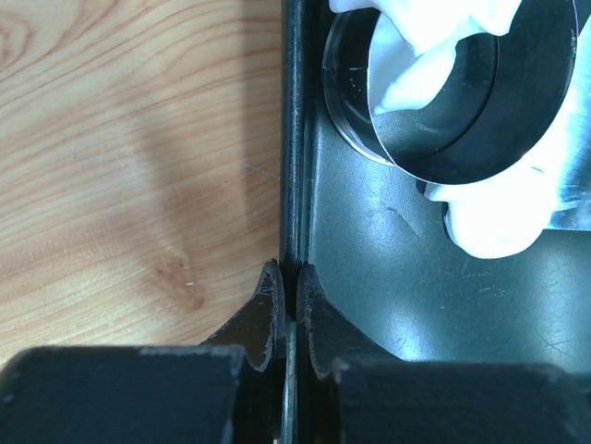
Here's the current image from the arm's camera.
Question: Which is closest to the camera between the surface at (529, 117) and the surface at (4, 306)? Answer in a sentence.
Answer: Of the surface at (529, 117) and the surface at (4, 306), the lower depth value goes to the surface at (529, 117).

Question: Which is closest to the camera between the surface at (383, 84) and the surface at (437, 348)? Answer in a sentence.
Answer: Of the surface at (383, 84) and the surface at (437, 348), the lower depth value goes to the surface at (383, 84).

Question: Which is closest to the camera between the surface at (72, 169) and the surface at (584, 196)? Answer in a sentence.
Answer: Of the surface at (72, 169) and the surface at (584, 196), the lower depth value goes to the surface at (72, 169).

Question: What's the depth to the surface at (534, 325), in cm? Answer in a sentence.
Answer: Seen from the camera, the surface at (534, 325) lies at a depth of 19.9cm.

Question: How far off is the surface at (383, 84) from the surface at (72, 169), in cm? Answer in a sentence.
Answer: The distance from the surface at (72, 169) to the surface at (383, 84) is 10.6cm.

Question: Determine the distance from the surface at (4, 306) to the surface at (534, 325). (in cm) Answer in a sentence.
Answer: The distance of the surface at (4, 306) from the surface at (534, 325) is about 23.6cm.

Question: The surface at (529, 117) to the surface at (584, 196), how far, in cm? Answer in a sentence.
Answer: The distance from the surface at (529, 117) to the surface at (584, 196) is 7.8cm.

